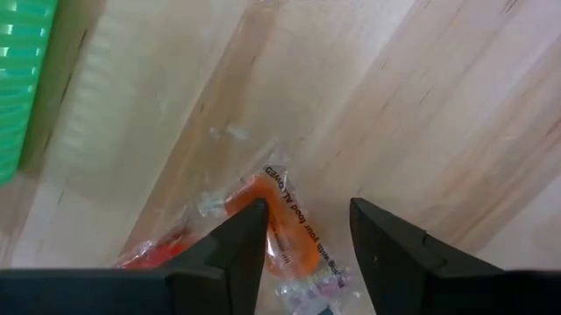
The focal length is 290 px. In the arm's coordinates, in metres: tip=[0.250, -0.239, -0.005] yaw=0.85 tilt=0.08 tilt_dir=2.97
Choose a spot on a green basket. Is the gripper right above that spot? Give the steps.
Green basket: at (26, 14)
Going straight down, the gripper lands at: (309, 208)
Offset right in the picture ≈ -0.088 m
Offset up in the picture ≈ 0.067 m
Picture right, in the arm's axes = (cos(yaw), sin(yaw)) = (cos(0.85), sin(0.85)) = (0.660, 0.751)
Picture up, in the arm's axes = (-sin(yaw), cos(yaw)) = (-0.751, 0.660)
Move = offset right · picture right + offset up · picture up = -0.088 · (0.660, 0.751) + 0.067 · (-0.751, 0.660) = (-0.108, -0.022) m
New position = tip + move = (0.250, -0.239) + (-0.108, -0.022) = (0.142, -0.261) m
Length of the move = √((-0.108)² + (-0.022)²) = 0.110 m
Lined up (within 0.02 m)? 0.110 ≥ 0.02, so no
